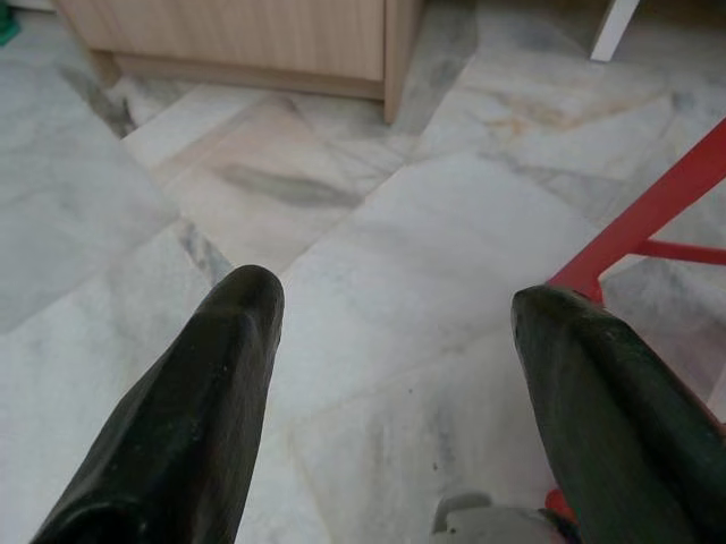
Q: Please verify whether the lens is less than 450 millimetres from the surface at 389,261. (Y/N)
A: N
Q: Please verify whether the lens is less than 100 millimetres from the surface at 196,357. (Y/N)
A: Y
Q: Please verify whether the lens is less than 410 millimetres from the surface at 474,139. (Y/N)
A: N
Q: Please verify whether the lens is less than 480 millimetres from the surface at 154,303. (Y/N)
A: N
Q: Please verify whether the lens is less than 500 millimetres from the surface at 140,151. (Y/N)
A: N
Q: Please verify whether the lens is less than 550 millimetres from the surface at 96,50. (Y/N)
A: N
